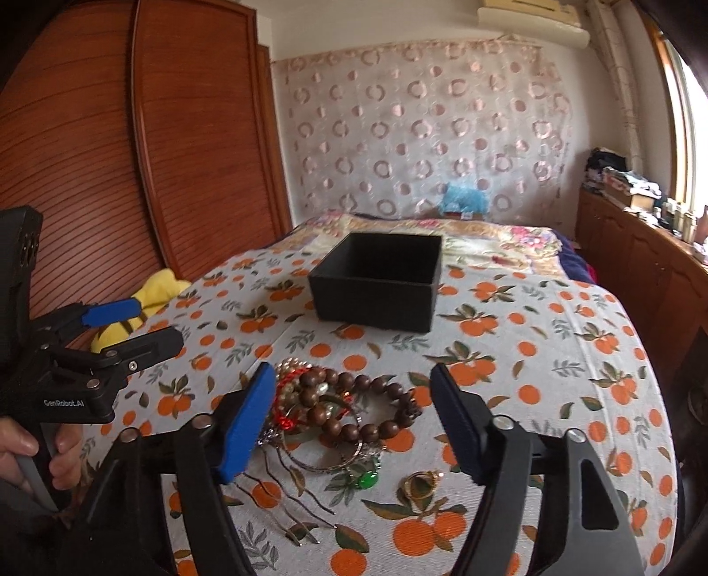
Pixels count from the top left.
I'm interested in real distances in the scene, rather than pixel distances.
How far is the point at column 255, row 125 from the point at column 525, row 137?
1788 millimeters.
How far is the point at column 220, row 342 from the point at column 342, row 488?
217 millimeters.
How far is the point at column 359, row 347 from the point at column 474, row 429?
195 millimeters.
